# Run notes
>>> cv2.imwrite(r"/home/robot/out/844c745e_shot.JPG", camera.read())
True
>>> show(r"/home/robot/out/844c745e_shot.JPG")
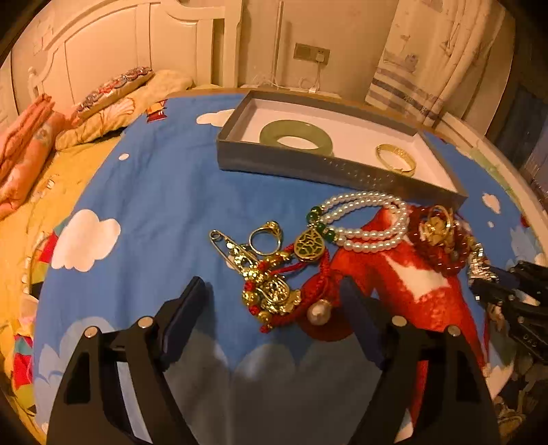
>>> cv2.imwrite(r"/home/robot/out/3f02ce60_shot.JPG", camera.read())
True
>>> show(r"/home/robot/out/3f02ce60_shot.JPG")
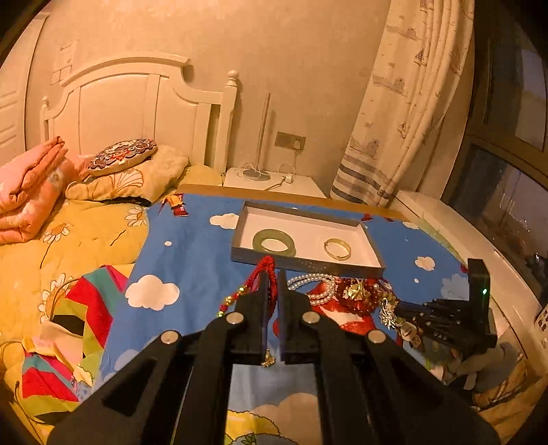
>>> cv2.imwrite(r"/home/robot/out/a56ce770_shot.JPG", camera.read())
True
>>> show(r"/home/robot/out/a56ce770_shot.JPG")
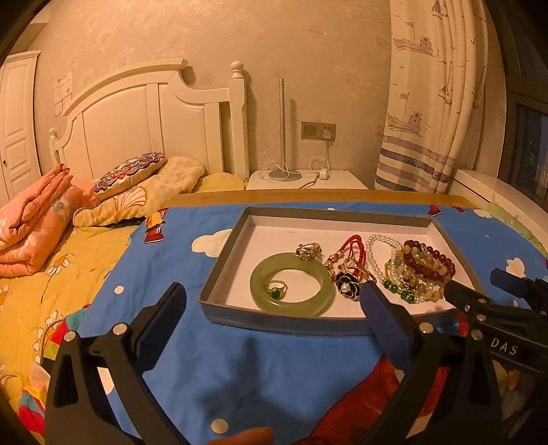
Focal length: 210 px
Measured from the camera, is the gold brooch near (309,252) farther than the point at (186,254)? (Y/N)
N

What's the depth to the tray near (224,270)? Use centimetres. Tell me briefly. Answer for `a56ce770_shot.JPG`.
It's 20.9 cm away.

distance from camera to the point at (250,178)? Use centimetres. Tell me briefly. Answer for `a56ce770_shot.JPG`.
About 99.1 cm.

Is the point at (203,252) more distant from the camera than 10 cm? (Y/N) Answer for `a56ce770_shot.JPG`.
Y

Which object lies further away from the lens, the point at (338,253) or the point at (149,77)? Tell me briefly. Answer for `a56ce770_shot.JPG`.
I'd go with the point at (149,77).

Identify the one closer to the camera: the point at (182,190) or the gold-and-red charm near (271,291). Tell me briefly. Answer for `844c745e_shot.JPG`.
Closer: the gold-and-red charm near (271,291)

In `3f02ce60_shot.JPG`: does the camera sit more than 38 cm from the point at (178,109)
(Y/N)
Y

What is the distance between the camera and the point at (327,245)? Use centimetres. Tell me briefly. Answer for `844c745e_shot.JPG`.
Estimated at 15.1 cm.

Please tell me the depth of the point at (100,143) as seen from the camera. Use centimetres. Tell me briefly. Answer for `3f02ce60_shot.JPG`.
92.8 cm.

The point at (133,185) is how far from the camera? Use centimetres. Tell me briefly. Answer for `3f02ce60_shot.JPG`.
I'd estimate 70.5 cm.

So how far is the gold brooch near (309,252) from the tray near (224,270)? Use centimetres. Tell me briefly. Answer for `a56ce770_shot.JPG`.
Close to 8.7 cm.

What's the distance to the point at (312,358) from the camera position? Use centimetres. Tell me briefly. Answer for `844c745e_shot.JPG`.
10.0 cm or so.

